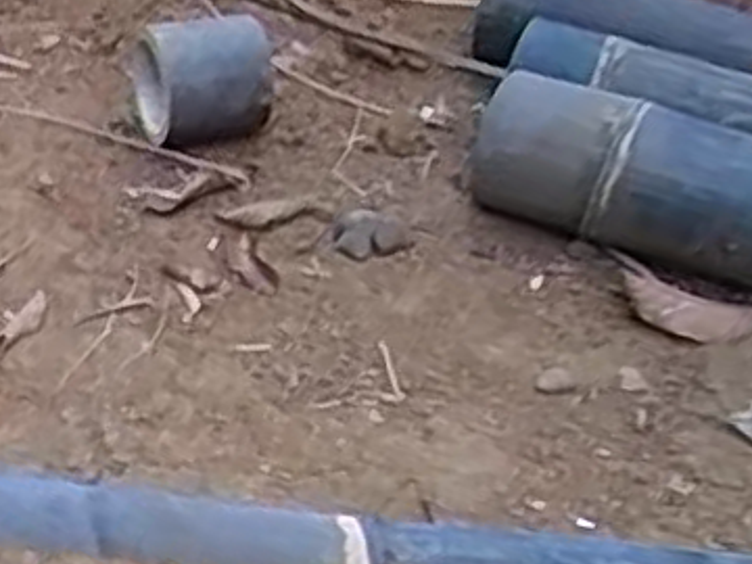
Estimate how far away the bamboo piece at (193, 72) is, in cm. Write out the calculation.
Endpoints: (130, 80), (274, 80)
True span ≈ 11.8 cm
Span in the image = 274 - 130 = 144 px
Focal length ≈ 1270 px
Depth = focal length * true span / span in the image = 1270 * 11.8 / 144 = 104.1 cm
